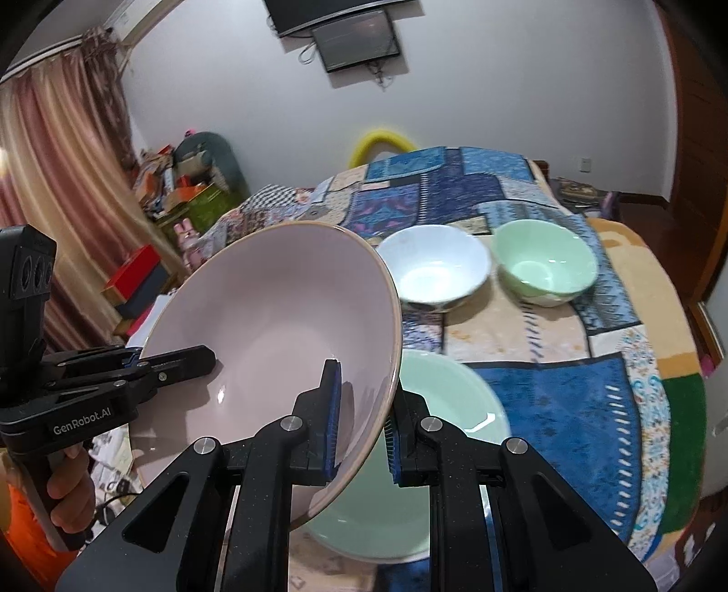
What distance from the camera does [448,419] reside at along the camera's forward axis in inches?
8.47

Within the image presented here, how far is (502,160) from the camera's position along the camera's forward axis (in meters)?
0.635

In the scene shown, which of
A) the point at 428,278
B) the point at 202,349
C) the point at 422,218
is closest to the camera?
the point at 202,349

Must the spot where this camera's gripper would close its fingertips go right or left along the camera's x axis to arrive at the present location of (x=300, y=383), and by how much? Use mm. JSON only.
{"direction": "left", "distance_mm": 30}

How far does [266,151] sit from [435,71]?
1.089 meters

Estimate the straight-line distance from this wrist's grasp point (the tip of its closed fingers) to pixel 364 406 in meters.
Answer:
0.024

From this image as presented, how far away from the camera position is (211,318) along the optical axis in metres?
0.163

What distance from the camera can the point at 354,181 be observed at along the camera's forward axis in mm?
826

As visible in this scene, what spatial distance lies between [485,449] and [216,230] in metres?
1.122

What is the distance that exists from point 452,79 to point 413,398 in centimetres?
157.2

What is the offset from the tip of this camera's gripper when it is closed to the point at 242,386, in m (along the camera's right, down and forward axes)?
(-0.068, 0.013, 0.023)

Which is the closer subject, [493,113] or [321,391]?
[321,391]

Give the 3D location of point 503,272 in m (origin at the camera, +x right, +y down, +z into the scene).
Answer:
(0.170, -0.035, 0.292)

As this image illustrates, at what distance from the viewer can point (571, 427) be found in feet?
0.571

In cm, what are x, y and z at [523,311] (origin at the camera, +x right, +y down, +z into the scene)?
(19.4, 1.0, 28.5)

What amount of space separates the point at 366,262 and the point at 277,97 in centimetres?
167.0

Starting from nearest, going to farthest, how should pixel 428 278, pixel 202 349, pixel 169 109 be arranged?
pixel 202 349
pixel 428 278
pixel 169 109

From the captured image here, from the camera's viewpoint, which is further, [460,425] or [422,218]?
[422,218]

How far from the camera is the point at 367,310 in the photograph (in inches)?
4.69

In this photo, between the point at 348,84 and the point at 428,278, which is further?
the point at 348,84

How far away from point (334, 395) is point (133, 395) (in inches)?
4.03

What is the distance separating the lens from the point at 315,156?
1502 mm

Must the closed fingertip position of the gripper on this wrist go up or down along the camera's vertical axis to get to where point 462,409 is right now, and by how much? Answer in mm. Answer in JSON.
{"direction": "down", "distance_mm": 53}

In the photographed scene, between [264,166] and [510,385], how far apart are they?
1801mm

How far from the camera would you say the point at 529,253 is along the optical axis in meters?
0.336

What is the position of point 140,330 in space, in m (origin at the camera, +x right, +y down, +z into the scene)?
(-0.710, 0.092, 0.728)

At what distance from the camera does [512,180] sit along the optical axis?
56.2 cm
